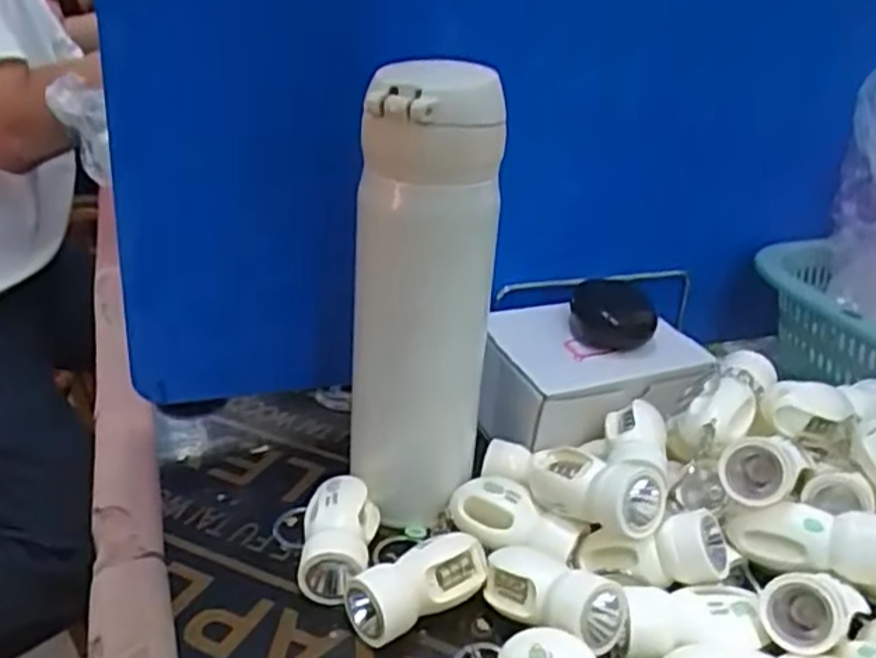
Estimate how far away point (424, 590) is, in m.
0.332
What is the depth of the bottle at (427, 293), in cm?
37.5
